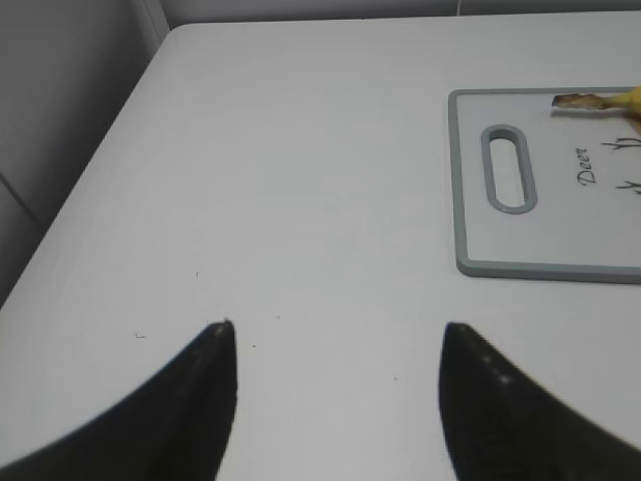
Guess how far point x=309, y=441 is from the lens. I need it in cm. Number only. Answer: 33.3
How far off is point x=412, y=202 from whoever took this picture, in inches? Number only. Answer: 17.6
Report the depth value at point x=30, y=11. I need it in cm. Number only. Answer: 50.3
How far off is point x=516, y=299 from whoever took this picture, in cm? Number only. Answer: 37.8
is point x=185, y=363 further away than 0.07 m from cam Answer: Yep.
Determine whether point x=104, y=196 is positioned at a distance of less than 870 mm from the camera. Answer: Yep.
